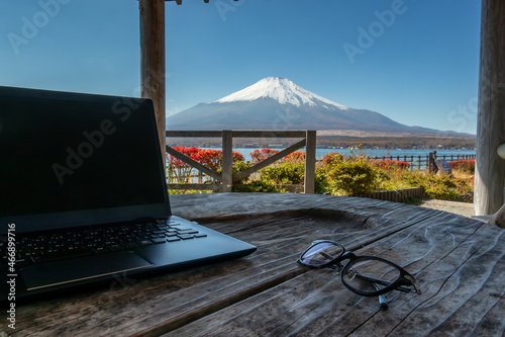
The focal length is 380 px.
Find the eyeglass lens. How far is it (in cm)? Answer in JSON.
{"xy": [370, 275], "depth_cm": 34.5}
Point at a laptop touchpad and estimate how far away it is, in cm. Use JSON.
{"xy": [81, 269], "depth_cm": 32.5}
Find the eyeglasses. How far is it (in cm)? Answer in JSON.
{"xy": [360, 270], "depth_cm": 35.1}
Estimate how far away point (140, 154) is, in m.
0.44
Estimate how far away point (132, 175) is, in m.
0.43
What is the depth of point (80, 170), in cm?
40.6
